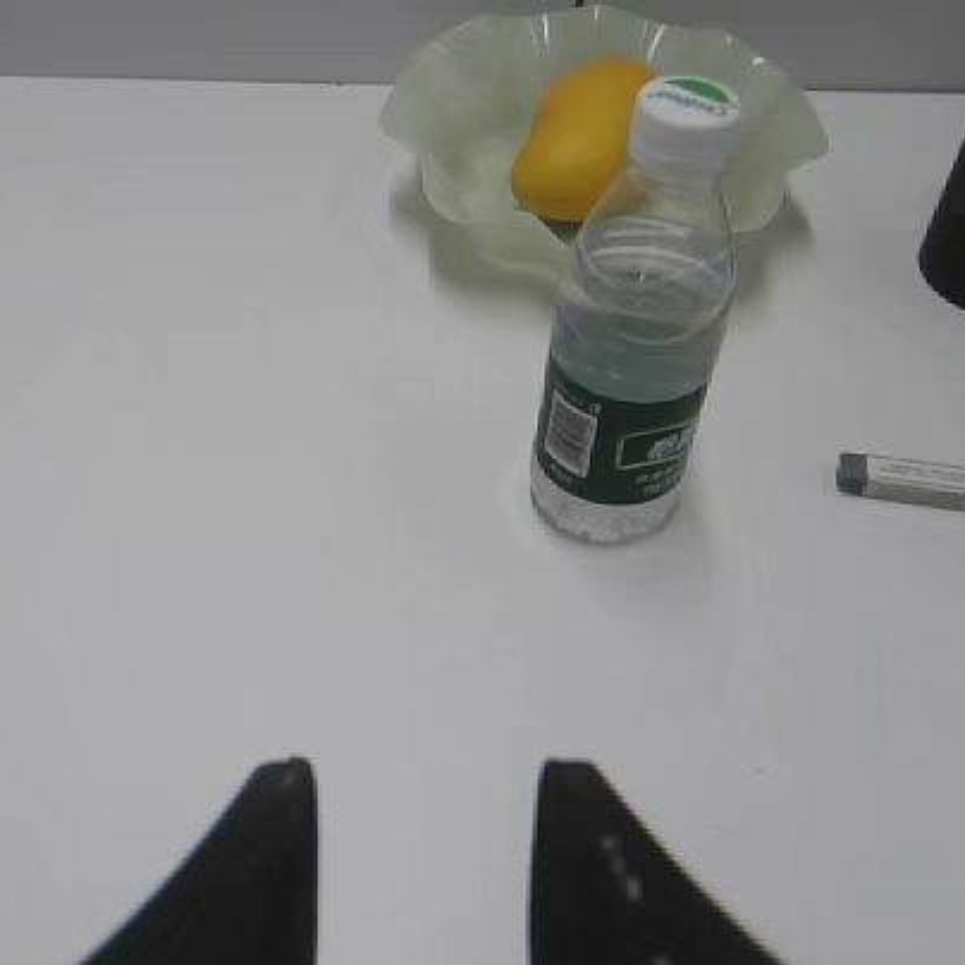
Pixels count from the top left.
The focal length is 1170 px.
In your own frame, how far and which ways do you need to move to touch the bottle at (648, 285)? right 7.6 cm; up 1.5 cm; forward 27.9 cm
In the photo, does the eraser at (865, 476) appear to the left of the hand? no
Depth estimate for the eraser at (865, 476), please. around 47.0 cm
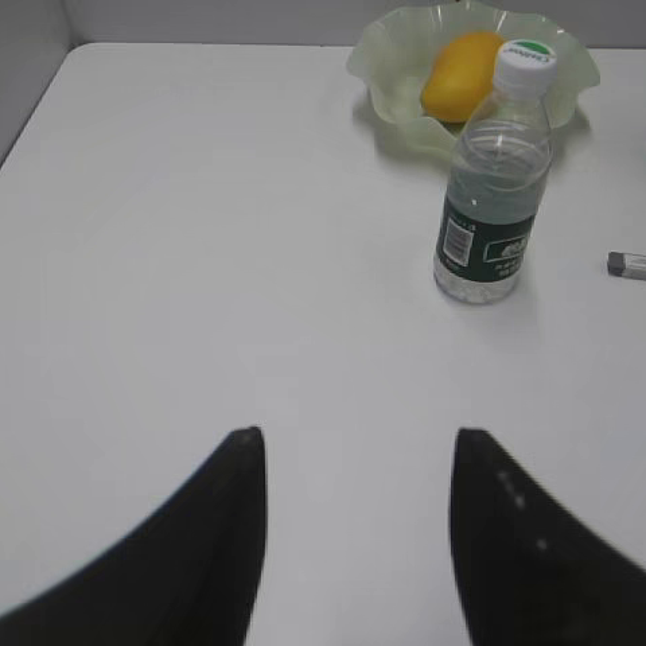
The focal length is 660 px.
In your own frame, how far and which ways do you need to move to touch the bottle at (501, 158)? right 8.5 cm; up 1.6 cm; forward 27.9 cm
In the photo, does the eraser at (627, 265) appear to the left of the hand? no
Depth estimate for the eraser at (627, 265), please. around 46.8 cm
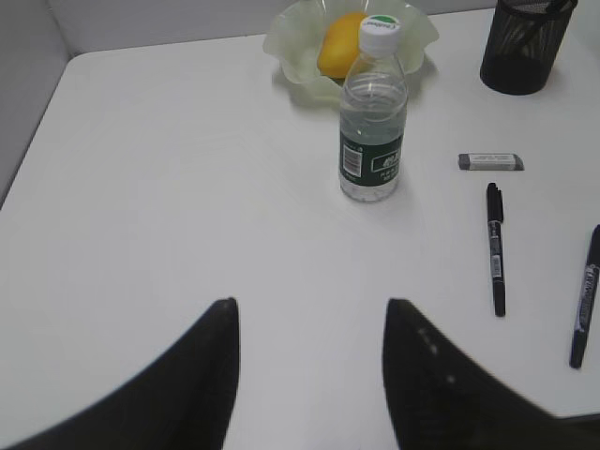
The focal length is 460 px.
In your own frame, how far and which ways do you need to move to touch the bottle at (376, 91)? right 5.6 cm; up 3.2 cm; forward 27.6 cm
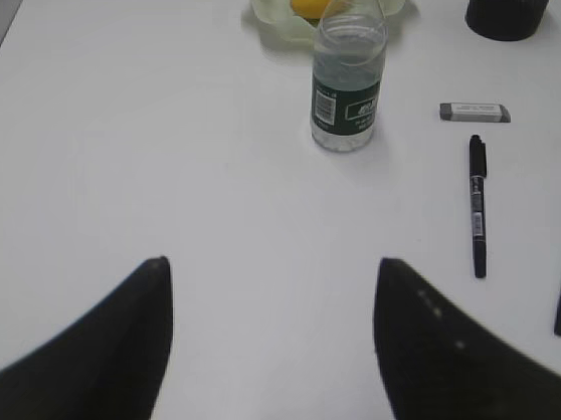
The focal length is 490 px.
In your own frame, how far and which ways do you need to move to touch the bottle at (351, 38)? right 6.3 cm; up 2.9 cm; forward 27.7 cm
